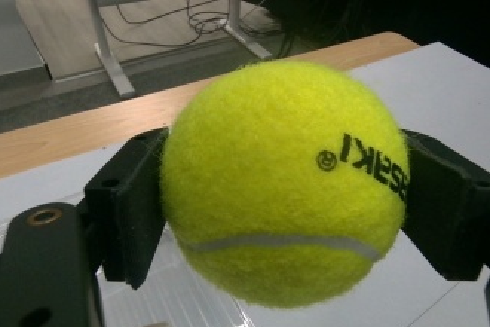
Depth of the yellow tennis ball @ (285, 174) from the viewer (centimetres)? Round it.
It's roughly 8 cm from the lens.
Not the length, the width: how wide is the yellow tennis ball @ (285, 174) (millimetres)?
69 mm
